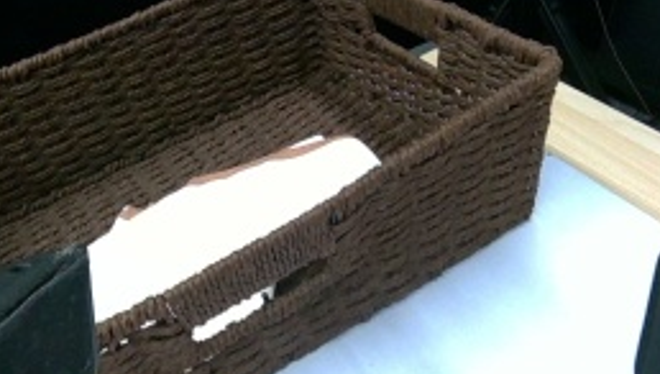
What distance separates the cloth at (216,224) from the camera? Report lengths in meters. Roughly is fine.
That's 0.38 meters.

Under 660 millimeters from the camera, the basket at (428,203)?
yes

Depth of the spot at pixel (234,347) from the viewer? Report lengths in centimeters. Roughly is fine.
Roughly 29 centimeters.

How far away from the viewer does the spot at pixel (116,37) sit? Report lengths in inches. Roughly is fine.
That's 16 inches.

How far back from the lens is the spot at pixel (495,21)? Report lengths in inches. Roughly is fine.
Roughly 54 inches.

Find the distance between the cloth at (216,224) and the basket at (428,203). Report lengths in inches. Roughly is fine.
The distance is about 6 inches.

